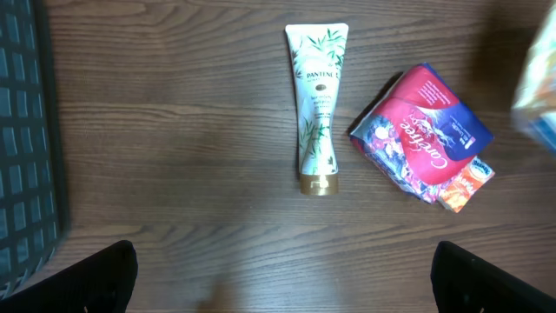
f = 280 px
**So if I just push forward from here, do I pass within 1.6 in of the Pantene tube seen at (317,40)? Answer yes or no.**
no

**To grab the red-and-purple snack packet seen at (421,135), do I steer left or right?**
My answer: right.

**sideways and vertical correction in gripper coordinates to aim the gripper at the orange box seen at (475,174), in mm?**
The gripper should go 253 mm right and 105 mm down.

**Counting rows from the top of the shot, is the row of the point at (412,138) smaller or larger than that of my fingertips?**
The row number is smaller for the point at (412,138).

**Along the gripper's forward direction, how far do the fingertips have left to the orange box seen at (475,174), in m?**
Approx. 0.242 m.

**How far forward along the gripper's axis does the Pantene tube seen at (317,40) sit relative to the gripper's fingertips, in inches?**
11.9 in in the pointing direction.

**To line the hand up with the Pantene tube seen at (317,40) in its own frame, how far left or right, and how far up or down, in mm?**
Move 48 mm right and 49 mm up.

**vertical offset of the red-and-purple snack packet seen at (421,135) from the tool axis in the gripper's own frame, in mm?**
The gripper should go 47 mm down.

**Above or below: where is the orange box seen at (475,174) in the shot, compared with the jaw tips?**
The orange box seen at (475,174) appears above the jaw tips in the shot.

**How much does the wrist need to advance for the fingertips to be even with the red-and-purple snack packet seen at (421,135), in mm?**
Around 232 mm forward.

